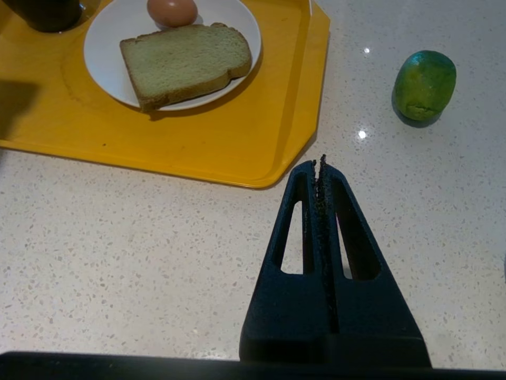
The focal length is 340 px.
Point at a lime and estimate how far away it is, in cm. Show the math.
Position in the image: (427, 74)
Endpoints: (413, 119), (435, 51)
Apparent size = √((435 - 413)² + (119 - 51)²) = 71 px
True size ≈ 6.8 cm
Distance = focal length · true size / apparent size = 340 · 6.8 / 71 = 32.6 cm
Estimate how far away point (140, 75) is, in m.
0.338
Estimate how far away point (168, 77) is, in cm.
33.9
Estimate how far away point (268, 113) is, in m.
0.365
